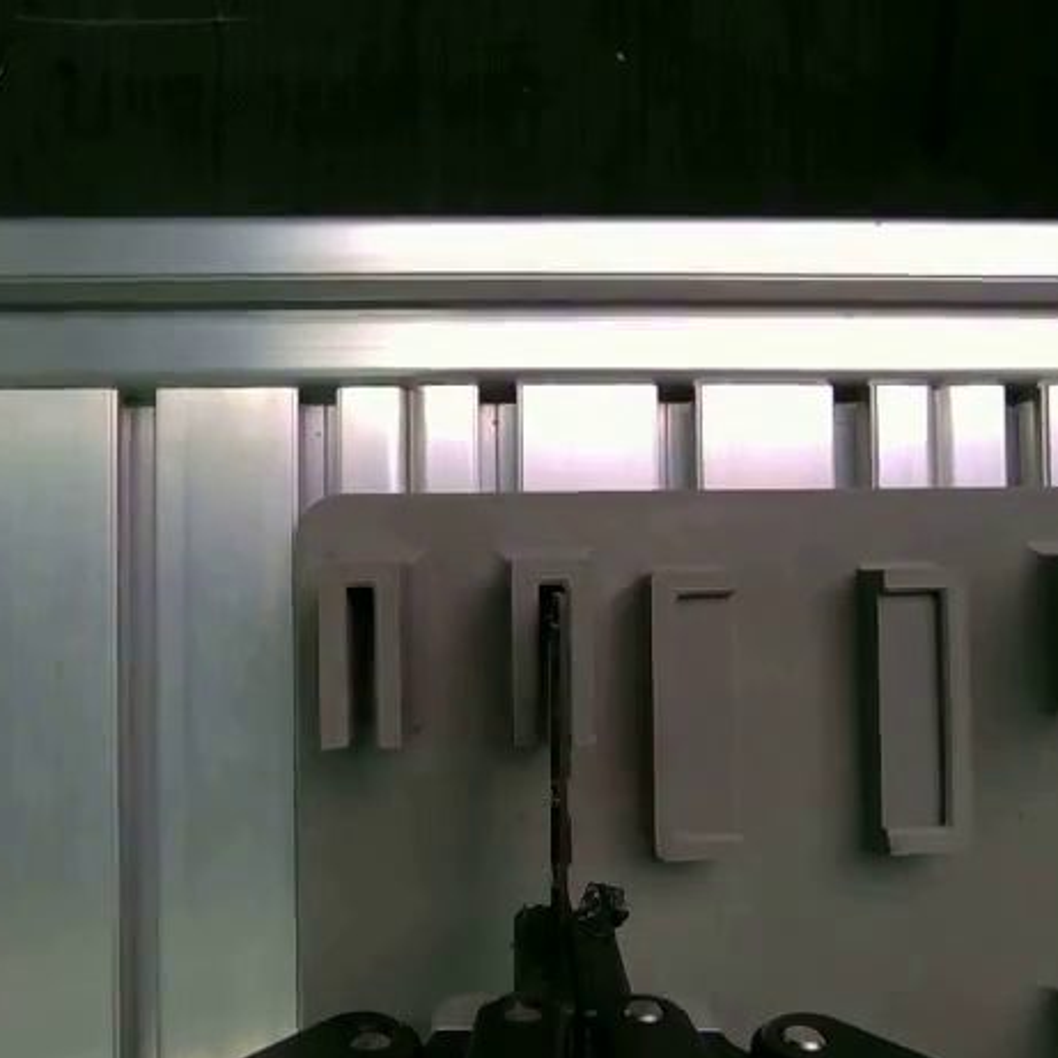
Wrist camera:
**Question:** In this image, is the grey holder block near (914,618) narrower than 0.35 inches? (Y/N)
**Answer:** N.

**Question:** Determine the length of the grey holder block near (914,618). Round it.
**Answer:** About 2 inches.

